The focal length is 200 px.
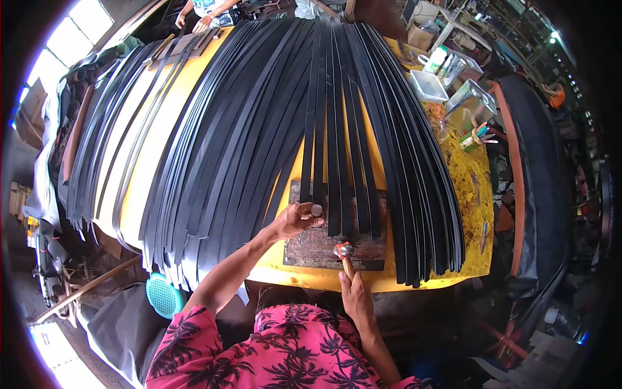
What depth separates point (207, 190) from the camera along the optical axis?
56.3cm

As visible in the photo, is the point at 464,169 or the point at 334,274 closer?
the point at 334,274

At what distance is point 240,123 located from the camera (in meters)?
0.60

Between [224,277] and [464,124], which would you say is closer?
[224,277]

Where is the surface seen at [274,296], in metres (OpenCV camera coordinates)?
(-0.121, 0.325, 0.657)

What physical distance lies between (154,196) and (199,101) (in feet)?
1.31

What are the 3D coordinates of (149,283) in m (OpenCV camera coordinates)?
(-0.856, 0.419, 0.762)

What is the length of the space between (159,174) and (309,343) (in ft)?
2.33

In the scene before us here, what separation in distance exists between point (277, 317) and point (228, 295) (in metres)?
0.19

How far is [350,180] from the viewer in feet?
1.90

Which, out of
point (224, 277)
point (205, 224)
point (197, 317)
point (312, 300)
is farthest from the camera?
point (312, 300)

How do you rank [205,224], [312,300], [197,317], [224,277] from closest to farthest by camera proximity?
[197,317]
[224,277]
[205,224]
[312,300]

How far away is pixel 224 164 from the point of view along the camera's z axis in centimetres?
57.6

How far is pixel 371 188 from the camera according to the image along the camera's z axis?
0.57m

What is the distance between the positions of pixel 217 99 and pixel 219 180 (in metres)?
0.33

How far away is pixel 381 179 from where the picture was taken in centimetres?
58.9

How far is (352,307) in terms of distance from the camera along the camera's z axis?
0.41 meters

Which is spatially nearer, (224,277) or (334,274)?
(224,277)

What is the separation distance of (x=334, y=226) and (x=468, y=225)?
55.2 cm

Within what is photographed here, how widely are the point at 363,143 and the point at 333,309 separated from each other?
540 mm

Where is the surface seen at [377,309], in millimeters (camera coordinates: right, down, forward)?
(512, 764, 1257)

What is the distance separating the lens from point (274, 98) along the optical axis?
24.68 inches

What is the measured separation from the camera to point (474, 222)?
1.919 ft
